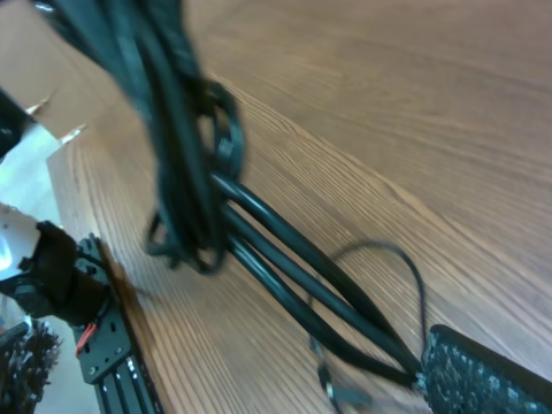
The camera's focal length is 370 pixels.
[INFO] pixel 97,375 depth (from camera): 41.1 cm
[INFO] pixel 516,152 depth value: 43.5 cm
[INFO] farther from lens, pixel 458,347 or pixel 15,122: Pixel 15,122
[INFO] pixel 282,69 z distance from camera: 70.5 cm
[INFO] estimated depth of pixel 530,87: 48.2 cm
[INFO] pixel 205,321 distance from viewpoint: 43.9 cm
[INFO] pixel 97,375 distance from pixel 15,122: 329.1 cm
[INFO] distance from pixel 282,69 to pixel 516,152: 42.1 cm
